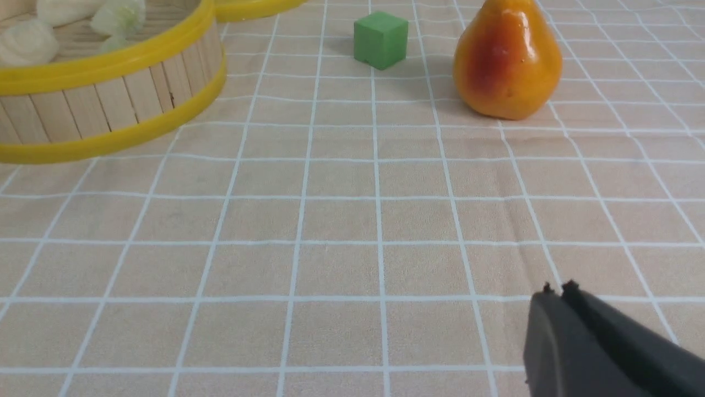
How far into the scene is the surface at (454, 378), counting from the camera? around 23.3 centimetres
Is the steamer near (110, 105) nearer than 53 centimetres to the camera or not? yes
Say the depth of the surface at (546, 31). around 36.7 centimetres
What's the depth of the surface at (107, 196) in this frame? around 32.1 centimetres
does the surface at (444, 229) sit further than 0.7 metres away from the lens no
